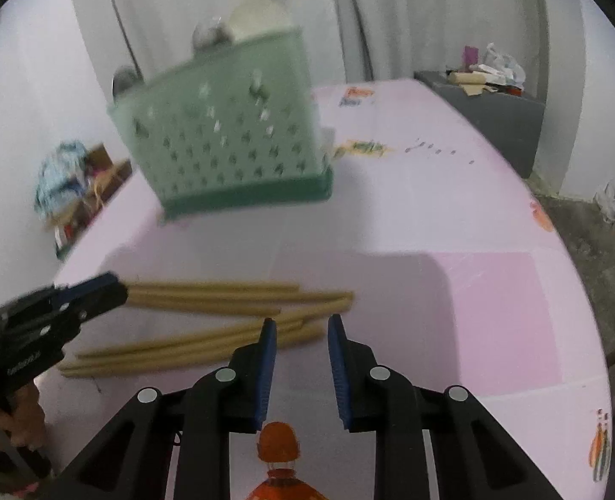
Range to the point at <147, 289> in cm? 18.2 cm
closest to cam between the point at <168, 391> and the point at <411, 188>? The point at <168, 391>
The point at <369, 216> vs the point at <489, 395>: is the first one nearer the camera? No
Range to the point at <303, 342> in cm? 13.6 cm
